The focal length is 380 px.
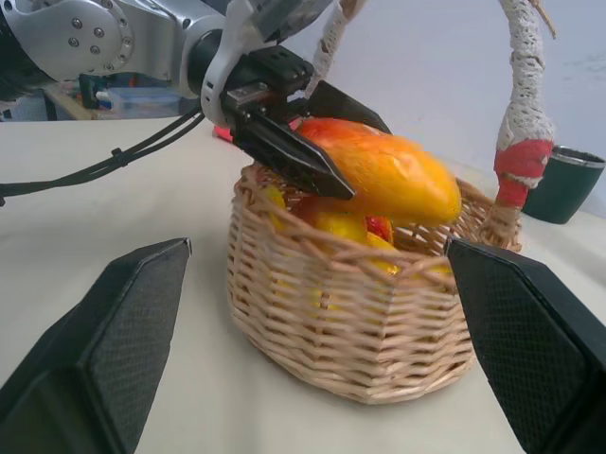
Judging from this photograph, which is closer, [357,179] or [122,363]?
[122,363]

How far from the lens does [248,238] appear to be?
0.208 meters

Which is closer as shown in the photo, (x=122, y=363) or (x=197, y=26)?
(x=122, y=363)

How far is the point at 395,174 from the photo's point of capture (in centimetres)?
19.8

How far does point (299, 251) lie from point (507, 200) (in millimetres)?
107

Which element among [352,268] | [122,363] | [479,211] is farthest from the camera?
[479,211]

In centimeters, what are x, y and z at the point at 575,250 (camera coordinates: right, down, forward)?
(35.3, 3.2, 47.0)

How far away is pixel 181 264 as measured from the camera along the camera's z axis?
96 millimetres

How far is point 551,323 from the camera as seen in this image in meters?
0.062

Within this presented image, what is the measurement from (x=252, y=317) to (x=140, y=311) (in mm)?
165

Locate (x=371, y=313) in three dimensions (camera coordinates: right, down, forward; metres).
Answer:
(0.036, 0.044, 0.184)

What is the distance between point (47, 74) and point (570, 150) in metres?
0.705

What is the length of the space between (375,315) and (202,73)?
0.172 meters

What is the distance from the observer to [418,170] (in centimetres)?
20.0

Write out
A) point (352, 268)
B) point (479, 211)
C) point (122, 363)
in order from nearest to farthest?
point (122, 363) → point (352, 268) → point (479, 211)

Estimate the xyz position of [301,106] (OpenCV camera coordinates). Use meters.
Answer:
(0.002, -0.078, 0.246)

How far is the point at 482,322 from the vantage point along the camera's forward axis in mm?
82

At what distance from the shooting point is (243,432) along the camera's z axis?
0.630ft

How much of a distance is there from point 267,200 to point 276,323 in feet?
0.236

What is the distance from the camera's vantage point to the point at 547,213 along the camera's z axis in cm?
57.1

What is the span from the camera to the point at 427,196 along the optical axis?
0.200m

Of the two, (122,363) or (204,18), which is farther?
(204,18)
